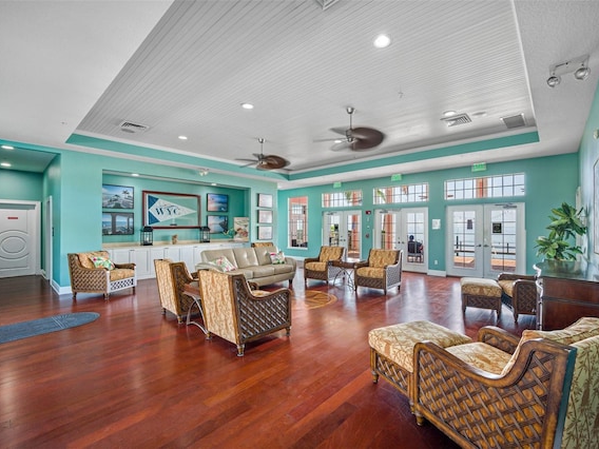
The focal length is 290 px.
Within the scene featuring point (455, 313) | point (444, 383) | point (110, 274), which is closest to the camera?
point (444, 383)

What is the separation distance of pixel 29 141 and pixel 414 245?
30.2 feet

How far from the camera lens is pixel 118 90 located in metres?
4.14

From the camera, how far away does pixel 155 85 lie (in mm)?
3995

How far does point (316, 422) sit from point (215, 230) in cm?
846

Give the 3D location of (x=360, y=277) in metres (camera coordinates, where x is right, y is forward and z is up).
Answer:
(1.29, 6.06, -1.12)

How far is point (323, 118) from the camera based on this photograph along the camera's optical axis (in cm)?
509

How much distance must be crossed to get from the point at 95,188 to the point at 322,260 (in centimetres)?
536

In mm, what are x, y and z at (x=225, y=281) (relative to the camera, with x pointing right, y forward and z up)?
(-797, 3212, -624)

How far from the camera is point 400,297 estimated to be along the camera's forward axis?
18.3ft

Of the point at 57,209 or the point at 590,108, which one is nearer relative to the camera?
the point at 590,108

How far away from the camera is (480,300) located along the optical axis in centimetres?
433

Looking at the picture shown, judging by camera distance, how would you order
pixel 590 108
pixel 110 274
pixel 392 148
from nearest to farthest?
pixel 590 108 < pixel 110 274 < pixel 392 148

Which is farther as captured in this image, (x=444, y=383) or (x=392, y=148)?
(x=392, y=148)

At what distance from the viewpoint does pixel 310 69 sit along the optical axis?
11.4 ft

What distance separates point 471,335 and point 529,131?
4277mm

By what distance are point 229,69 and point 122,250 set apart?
565 centimetres

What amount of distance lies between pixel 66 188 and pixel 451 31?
7.23 m

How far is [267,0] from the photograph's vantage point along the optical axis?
7.90ft

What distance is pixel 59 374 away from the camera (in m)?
2.86

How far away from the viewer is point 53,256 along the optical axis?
6.76m

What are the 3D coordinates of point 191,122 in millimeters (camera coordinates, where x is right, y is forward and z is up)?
(-1949, 5413, 1852)

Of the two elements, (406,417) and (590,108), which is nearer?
(406,417)
